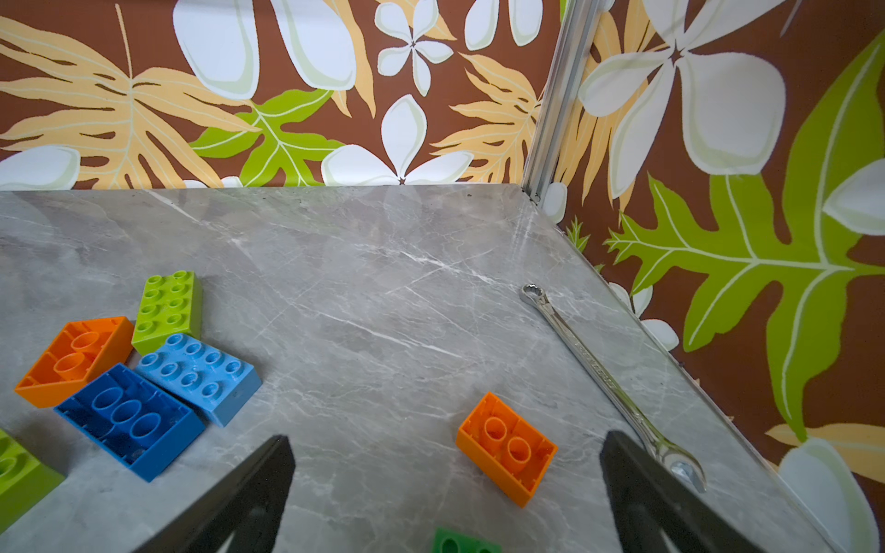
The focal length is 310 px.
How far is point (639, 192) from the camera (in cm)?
35.1
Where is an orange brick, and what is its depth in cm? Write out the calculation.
Pixel: (499, 440)
Opposite edges: (486, 474), (527, 423)
Size in the image = sqrt((527 - 486)^2 + (474 - 423)^2) = 65 px
Physical size: about 3.6 cm
Depth = focal length * physical size / size in the image = 310 * 3.6 / 65 = 17.2 cm
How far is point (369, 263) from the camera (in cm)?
31.6
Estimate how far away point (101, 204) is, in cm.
34.6
